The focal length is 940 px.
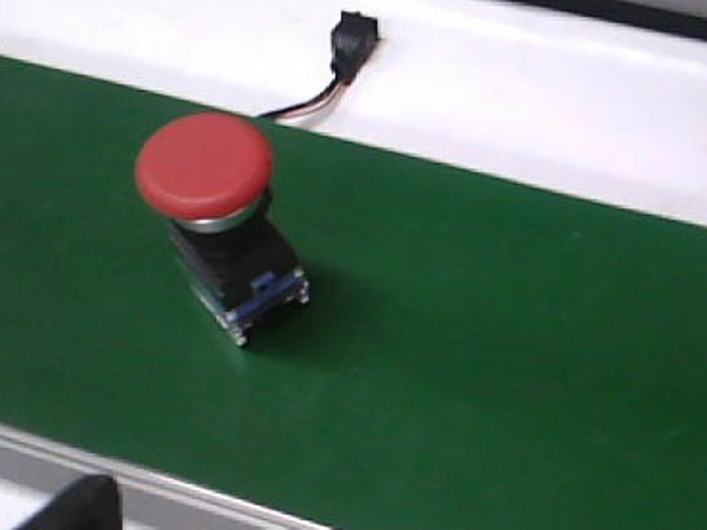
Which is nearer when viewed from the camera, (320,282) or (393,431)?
(393,431)

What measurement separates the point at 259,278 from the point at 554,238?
0.110 metres

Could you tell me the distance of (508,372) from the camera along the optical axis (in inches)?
12.11

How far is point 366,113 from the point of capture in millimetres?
470

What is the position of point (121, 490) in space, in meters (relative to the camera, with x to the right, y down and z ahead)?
(-0.026, 0.026, 0.109)

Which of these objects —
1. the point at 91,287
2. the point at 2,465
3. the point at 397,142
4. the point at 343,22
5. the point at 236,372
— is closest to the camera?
the point at 236,372

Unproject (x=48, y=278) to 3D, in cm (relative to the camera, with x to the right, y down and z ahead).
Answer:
(-10.6, 0.5, 34.3)

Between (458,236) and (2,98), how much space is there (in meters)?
0.195

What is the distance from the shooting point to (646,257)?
1.073 feet

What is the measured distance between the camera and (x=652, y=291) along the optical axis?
32.0 centimetres

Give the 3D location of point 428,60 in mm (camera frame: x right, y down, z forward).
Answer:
(39, -106, 488)

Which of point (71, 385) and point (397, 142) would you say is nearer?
point (71, 385)

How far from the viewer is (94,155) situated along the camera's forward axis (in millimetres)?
373

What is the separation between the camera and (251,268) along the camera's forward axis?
289 mm

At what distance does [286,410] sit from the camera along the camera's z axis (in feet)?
1.005

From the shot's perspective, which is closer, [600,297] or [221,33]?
[600,297]

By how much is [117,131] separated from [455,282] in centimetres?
14.8

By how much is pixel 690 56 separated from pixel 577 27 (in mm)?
60

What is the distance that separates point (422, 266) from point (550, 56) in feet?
0.658

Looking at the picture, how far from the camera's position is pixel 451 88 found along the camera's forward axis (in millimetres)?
475

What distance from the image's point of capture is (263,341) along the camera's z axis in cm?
32.1

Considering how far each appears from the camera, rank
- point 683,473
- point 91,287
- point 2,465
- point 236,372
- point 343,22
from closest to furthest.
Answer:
point 683,473 → point 236,372 → point 91,287 → point 2,465 → point 343,22

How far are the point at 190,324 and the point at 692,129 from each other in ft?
0.869
